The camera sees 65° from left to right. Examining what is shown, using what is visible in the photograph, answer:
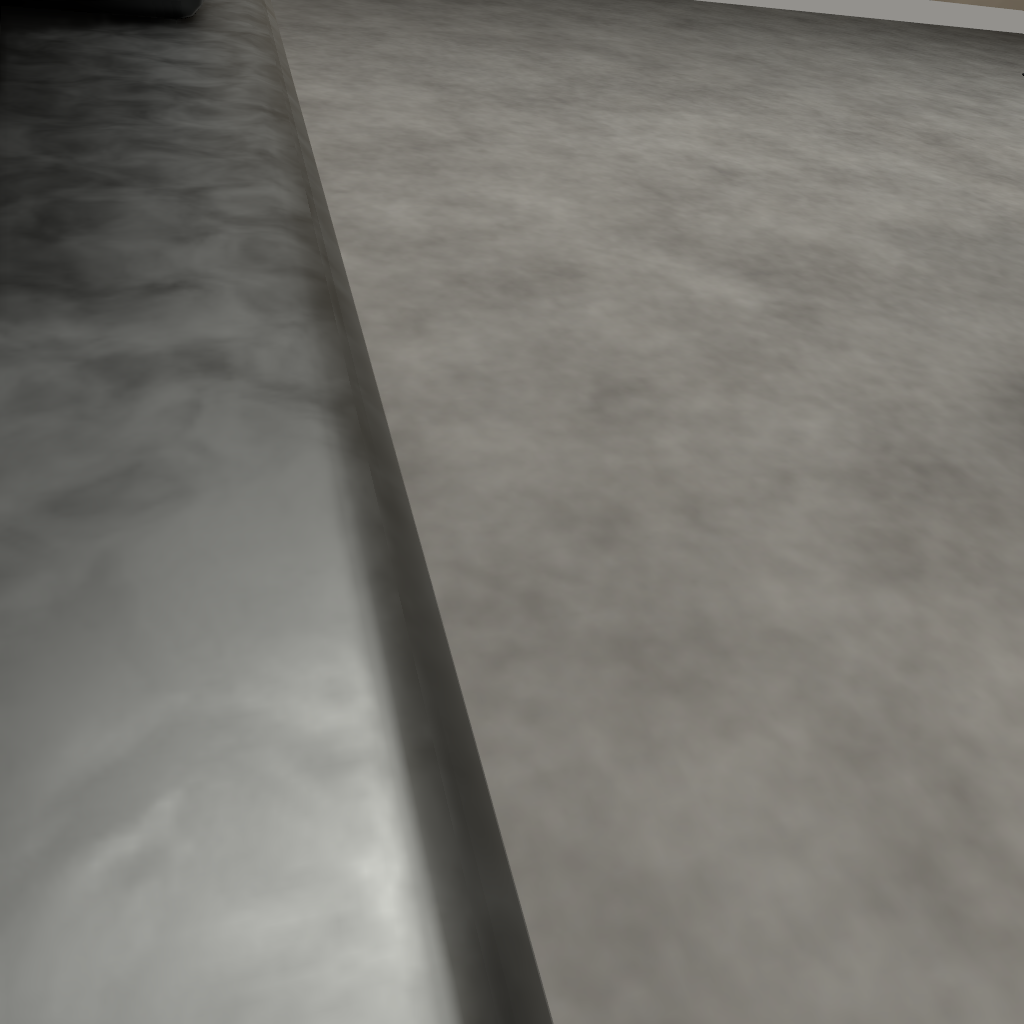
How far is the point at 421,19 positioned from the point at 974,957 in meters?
4.01

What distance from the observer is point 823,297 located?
1.74 meters

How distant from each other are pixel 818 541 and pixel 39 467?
97.4 cm

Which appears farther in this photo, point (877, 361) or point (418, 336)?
point (877, 361)

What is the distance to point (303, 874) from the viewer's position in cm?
23.0

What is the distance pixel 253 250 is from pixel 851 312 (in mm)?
1481

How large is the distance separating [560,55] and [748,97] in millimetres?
811

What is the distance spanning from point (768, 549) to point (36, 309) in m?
0.89

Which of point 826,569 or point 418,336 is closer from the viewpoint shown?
point 826,569

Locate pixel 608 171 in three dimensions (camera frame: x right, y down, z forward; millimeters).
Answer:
(271, -955, 2235)

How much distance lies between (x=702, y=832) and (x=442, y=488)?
0.55m

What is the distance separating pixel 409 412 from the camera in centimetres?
121.2

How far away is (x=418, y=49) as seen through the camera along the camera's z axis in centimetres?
313.3

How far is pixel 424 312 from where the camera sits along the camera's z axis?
1.47 m

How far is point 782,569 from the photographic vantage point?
1.04m

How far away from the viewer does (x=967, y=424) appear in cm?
138.7

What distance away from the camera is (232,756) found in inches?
10.05

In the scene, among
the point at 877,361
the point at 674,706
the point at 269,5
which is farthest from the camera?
the point at 877,361

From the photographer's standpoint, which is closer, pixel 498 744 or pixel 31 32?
pixel 498 744

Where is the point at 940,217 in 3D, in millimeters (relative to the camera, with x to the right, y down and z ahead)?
(1223, -841, 2275)

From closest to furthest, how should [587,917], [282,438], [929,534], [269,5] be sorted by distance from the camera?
1. [282,438]
2. [587,917]
3. [929,534]
4. [269,5]

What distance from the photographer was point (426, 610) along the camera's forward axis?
1.106ft

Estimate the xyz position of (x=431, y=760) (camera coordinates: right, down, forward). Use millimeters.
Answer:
(-27, 84, 270)
